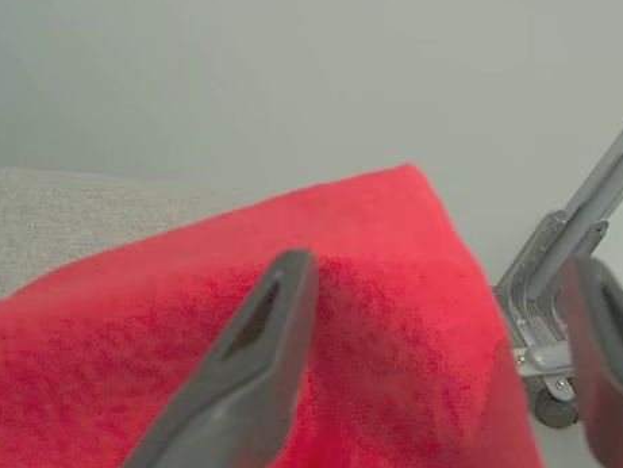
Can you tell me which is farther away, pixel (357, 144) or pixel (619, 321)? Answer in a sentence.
Between pixel (357, 144) and pixel (619, 321), the more distant from the lens is pixel (357, 144).
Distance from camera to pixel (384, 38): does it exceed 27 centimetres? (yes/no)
yes
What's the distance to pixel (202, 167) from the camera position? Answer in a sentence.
In this image, the depth of pixel (202, 167) is roughly 67.9 centimetres.
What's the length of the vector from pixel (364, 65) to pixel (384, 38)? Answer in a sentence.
As the crow flies, pixel (364, 65) to pixel (384, 38) is 3.2 centimetres.
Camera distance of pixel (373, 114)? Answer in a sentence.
Along the camera's viewing axis, pixel (373, 114) is 68.5 centimetres out.
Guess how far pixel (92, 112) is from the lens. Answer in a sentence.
Seen from the camera, pixel (92, 112) lies at a depth of 62.2 centimetres.
